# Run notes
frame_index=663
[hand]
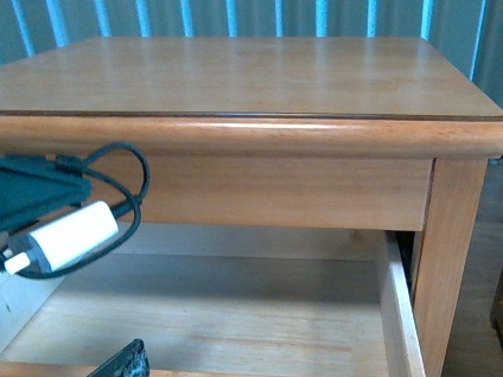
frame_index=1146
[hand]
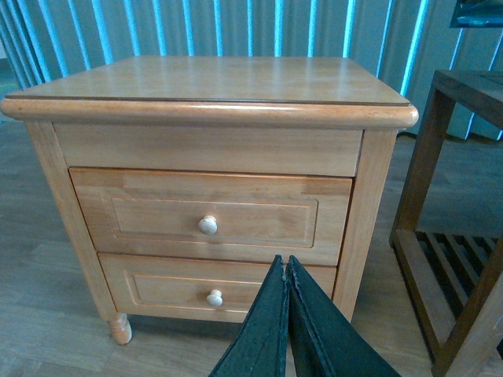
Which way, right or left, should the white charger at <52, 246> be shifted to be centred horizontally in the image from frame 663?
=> right
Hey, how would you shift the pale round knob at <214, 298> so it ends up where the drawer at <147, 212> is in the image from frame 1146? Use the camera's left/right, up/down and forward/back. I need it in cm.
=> 8.6 centimetres left, 14.1 centimetres up and 5.8 centimetres back
